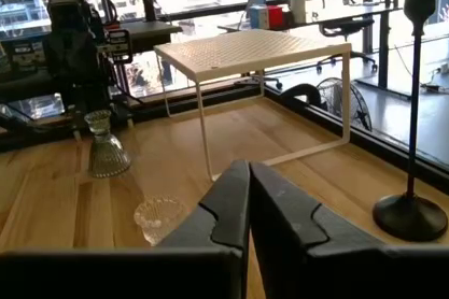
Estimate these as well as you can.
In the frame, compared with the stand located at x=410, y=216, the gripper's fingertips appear higher.
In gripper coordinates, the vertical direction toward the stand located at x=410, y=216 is down.
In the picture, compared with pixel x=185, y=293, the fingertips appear higher.
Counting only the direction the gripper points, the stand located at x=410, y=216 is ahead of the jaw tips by 19.2cm.
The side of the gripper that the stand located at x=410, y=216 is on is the right.
